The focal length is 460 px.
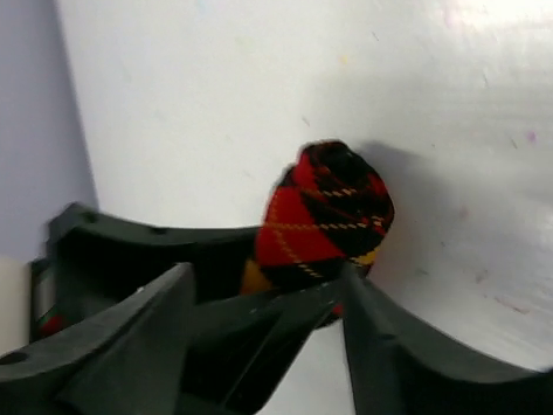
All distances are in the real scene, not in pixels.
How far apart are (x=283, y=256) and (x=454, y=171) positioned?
79 mm

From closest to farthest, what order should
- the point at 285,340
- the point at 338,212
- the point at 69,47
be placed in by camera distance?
the point at 338,212 < the point at 285,340 < the point at 69,47

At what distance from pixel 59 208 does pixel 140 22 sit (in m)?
0.395

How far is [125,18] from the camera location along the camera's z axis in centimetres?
43.3

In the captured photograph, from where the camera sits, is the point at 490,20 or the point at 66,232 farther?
the point at 66,232

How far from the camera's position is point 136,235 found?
0.210m

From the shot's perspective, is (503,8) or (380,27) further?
(380,27)

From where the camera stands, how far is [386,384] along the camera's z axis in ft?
0.275

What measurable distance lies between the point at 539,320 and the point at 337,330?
0.128 m

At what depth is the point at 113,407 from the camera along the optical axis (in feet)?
0.270

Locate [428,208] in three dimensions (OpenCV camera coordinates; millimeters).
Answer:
(67, 1, 202)

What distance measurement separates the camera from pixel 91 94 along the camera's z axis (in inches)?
23.11

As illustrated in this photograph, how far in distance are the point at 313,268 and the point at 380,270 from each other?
5.4cm

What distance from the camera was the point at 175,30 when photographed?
0.356 meters

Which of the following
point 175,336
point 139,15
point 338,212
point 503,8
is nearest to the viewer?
point 175,336

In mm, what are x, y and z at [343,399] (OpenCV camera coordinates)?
(43, 124, 292)

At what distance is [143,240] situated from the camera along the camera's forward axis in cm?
20.9

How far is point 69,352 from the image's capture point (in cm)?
7.9

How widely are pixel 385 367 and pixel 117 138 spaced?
51.7cm

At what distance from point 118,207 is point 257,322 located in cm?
47.1

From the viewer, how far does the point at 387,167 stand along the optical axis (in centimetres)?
21.6

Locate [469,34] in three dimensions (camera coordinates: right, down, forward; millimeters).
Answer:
(71, -64, 169)
